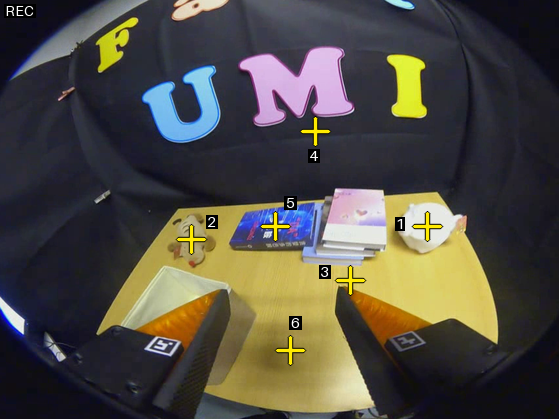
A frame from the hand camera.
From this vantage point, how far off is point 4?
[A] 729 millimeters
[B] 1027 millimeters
[A]

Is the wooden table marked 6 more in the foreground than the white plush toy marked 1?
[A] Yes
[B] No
[A]

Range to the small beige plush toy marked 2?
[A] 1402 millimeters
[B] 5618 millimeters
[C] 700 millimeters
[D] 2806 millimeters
[C]

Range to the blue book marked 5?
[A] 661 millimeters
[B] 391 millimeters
[A]

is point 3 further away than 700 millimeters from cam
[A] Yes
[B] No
[B]

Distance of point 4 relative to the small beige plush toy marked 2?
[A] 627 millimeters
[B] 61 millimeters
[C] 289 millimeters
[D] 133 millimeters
[A]

